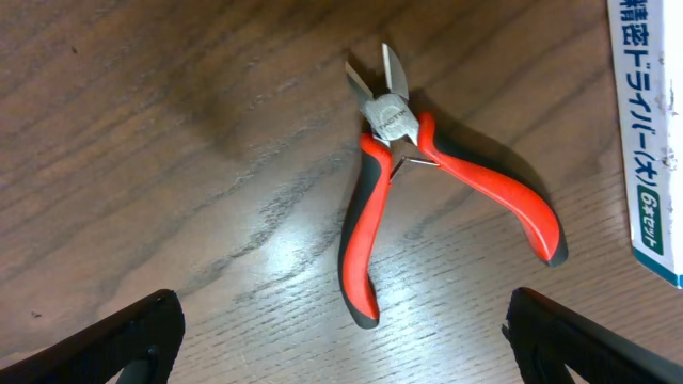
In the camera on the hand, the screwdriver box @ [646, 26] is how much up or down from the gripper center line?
7 cm up
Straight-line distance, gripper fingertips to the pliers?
6 cm
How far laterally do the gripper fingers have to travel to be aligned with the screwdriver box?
9 cm right
